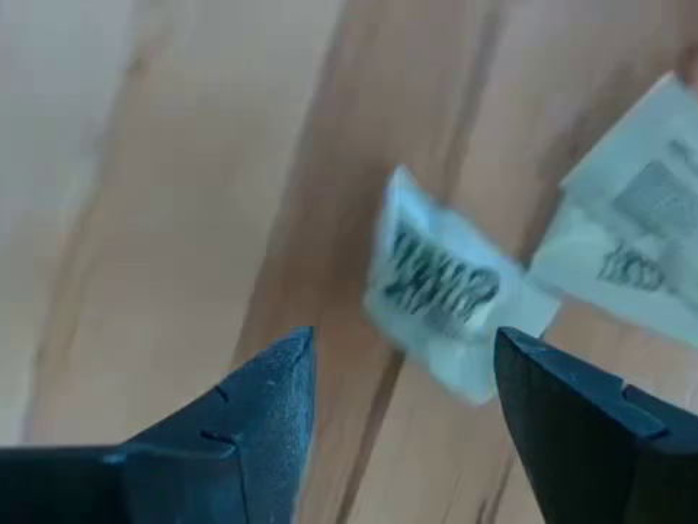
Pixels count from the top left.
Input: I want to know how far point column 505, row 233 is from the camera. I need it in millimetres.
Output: 120
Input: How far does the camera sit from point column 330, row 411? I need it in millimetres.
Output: 129
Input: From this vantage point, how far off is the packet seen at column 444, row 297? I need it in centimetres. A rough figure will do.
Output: 12
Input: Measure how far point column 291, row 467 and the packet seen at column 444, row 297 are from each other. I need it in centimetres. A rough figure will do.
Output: 6
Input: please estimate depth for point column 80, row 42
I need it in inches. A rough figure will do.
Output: 5
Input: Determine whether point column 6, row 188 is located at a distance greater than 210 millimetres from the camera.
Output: nope
